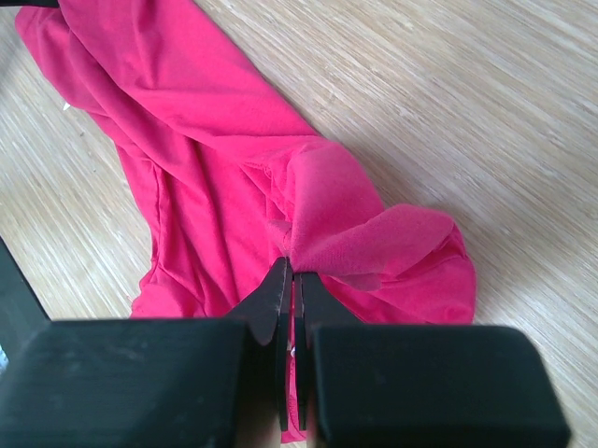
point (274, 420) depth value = 0.074 metres
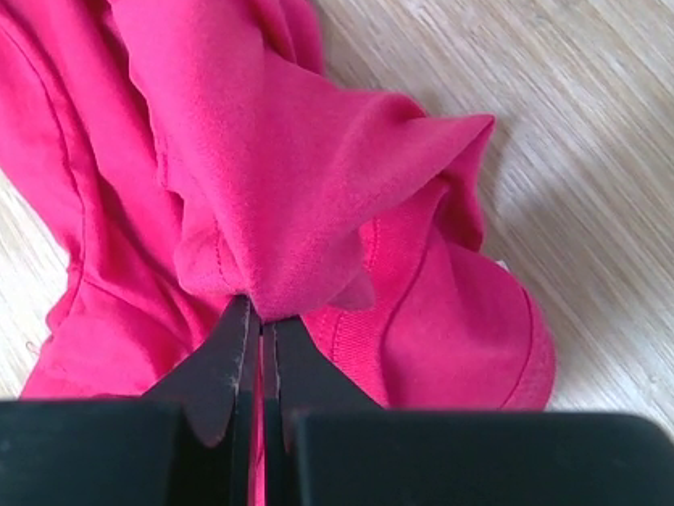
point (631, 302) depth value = 0.220 metres
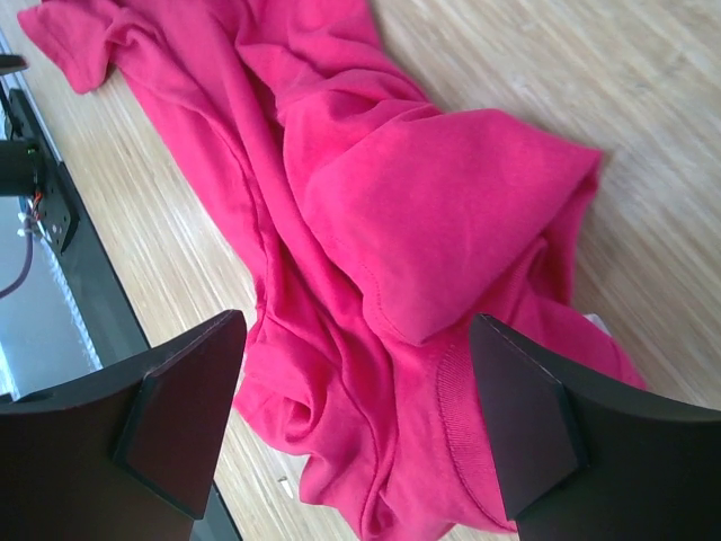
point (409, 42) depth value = 0.204 metres
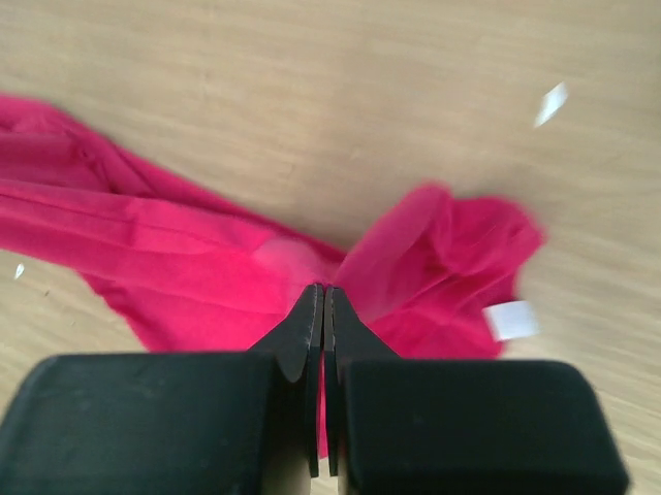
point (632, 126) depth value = 0.290 metres
